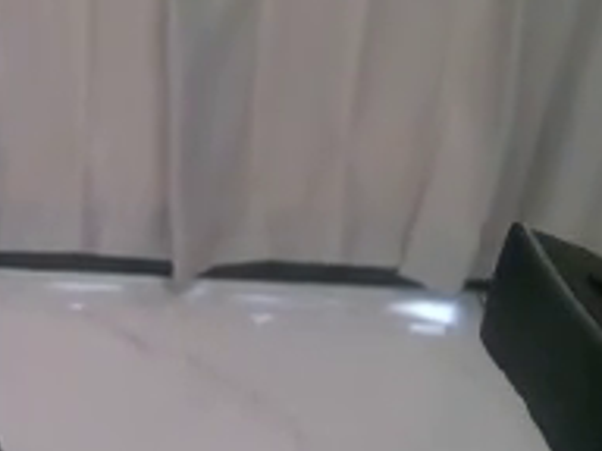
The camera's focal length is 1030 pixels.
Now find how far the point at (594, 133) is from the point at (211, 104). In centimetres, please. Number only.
54.3
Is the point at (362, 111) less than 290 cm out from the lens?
Yes
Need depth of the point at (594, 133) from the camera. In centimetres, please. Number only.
161.9
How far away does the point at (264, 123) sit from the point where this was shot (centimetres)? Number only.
164.9
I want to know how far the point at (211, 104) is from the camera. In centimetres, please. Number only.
158.7
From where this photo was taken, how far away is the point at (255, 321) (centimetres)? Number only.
161.4
